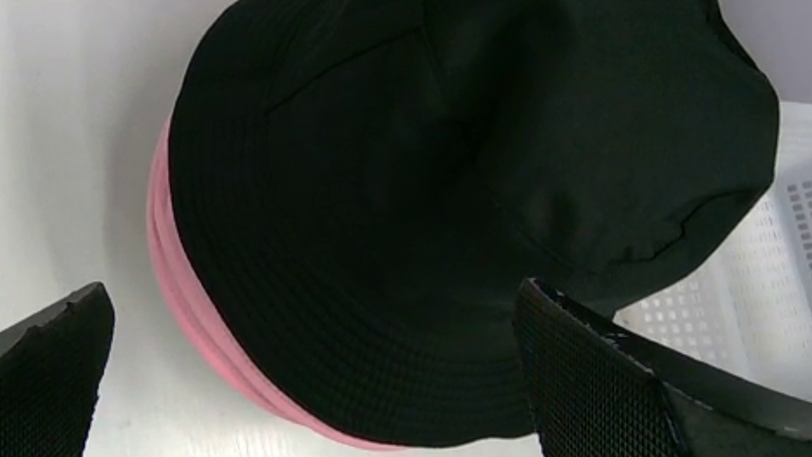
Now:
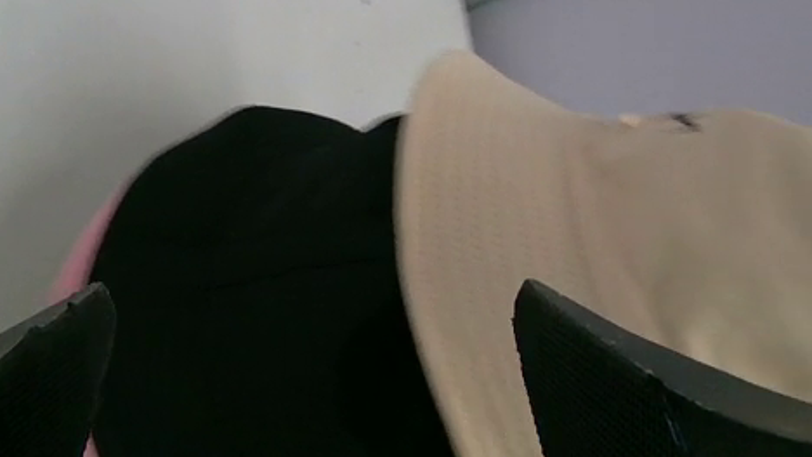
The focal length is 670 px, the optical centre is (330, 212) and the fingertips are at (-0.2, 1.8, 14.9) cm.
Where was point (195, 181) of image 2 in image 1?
[258, 20]
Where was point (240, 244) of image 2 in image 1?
[291, 64]
